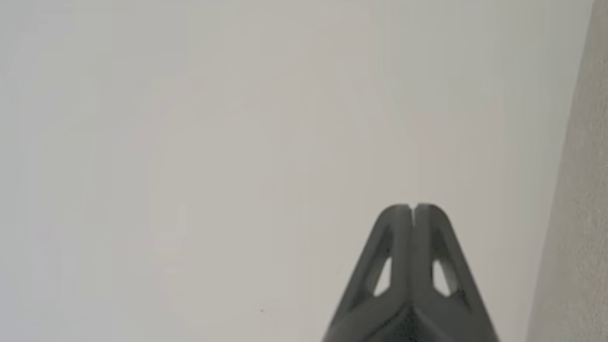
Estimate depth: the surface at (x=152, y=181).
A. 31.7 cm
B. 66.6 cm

B.

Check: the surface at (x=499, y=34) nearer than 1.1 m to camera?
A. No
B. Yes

B.

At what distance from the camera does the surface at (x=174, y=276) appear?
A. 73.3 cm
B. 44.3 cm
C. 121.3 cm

A.

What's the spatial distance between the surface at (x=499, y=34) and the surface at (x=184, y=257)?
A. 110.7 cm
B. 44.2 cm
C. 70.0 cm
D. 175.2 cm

B.

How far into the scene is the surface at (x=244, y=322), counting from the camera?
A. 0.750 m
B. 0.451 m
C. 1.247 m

A.

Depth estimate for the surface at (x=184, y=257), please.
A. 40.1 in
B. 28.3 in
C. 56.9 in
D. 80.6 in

B.

